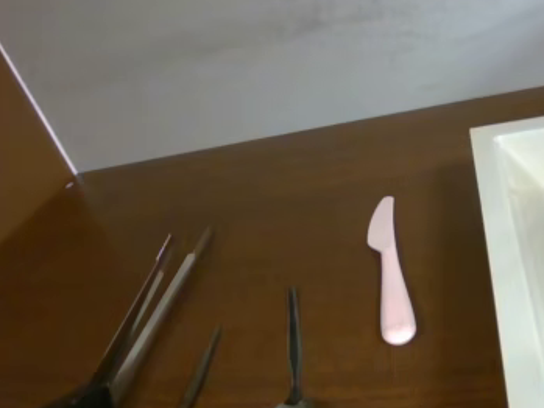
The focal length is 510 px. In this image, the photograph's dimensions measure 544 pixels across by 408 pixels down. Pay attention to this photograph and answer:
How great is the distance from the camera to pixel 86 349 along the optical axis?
409mm

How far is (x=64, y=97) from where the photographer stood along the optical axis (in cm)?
69.9

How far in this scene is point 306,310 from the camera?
0.354 meters

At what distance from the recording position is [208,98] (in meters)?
0.639

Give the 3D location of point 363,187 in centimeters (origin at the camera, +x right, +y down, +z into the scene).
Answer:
(8.7, -1.5, 46.7)

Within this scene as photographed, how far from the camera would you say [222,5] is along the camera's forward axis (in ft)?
1.884

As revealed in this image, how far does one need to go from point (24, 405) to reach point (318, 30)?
437 millimetres

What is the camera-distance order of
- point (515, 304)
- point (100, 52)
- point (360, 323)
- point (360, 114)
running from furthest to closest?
point (100, 52) → point (360, 114) → point (360, 323) → point (515, 304)

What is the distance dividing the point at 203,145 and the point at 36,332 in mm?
308

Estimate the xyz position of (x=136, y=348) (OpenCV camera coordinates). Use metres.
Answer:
(-0.096, 0.105, 0.382)

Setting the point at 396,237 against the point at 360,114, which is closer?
the point at 396,237

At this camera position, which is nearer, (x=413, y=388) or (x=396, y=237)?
(x=413, y=388)

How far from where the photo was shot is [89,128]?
0.714 metres

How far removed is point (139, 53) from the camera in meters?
0.634

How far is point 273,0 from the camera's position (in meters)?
0.556

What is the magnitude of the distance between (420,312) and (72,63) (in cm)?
54.2

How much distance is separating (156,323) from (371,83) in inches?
13.72

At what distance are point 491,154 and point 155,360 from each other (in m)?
0.279

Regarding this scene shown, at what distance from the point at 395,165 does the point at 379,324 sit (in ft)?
0.680

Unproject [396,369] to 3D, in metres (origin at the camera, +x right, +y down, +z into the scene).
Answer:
(0.072, 0.097, 0.282)

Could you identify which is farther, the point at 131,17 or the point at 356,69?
the point at 131,17

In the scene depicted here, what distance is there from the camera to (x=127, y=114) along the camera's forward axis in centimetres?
68.4

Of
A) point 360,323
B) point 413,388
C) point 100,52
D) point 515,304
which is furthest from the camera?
point 100,52
